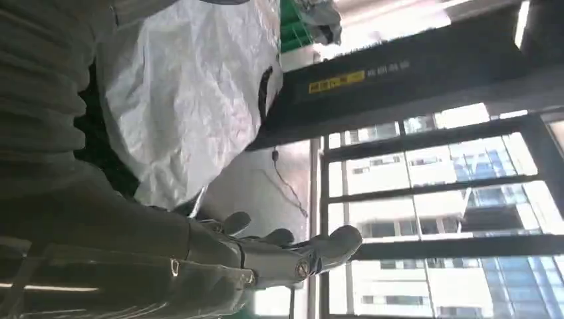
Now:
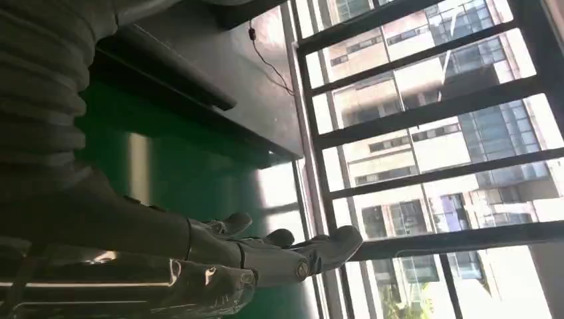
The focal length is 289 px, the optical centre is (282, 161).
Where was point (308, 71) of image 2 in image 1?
[329, 178]
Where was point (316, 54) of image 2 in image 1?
[339, 164]
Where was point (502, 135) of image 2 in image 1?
[529, 284]
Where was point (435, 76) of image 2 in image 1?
[455, 207]
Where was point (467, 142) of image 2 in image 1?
[489, 282]
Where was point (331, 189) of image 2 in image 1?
[332, 306]
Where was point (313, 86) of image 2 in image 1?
[331, 195]
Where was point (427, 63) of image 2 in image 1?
[448, 193]
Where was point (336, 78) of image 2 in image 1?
[355, 191]
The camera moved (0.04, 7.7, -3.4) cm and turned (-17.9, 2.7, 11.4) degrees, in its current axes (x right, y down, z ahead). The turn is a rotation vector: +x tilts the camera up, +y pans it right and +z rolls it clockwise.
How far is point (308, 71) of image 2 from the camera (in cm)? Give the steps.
In image 1: (329, 178)
Lens distortion: small
Without the rotation = (329, 178) rotated by (17.9, -2.7, -11.4) degrees = (310, 78)
Parallax in y = 78 − 71 = 7 px, too small to triangulate
Estimated depth ≈ 346.8 cm
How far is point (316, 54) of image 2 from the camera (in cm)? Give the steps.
In image 1: (339, 164)
Lens distortion: small
Without the rotation = (339, 164) rotated by (17.9, -2.7, -11.4) degrees = (318, 61)
Parallax in y = 61 − 54 = 7 px, too small to triangulate
Estimated depth ≈ 348.4 cm
